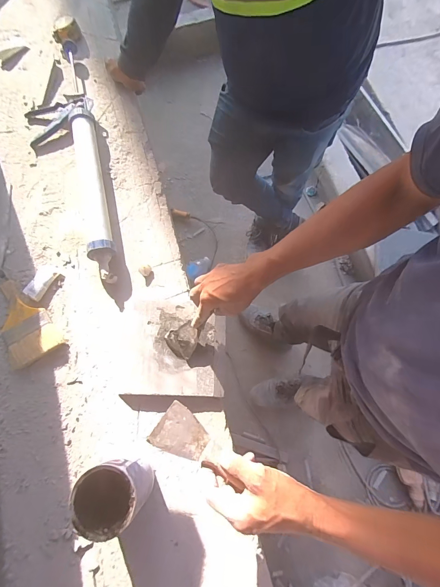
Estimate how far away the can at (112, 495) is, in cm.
51.4
